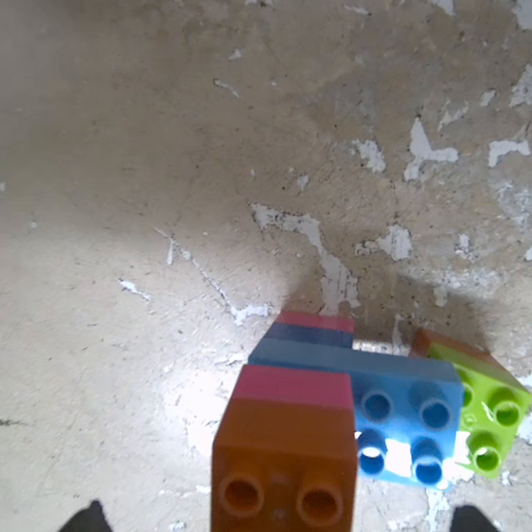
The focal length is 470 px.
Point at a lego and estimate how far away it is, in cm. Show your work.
Pixel: (282, 448)
Opposite edges: (212, 472), (355, 485)
Apparent size = sqrt((355 - 212)^2 + (485 - 472)^2) = 144 px
True size: about 3.0 cm
Depth = focal length * true size / apparent size = 470 * 3.0 / 144 = 9.8 cm
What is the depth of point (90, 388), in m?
0.213
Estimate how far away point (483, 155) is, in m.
0.182
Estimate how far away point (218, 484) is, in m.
0.097
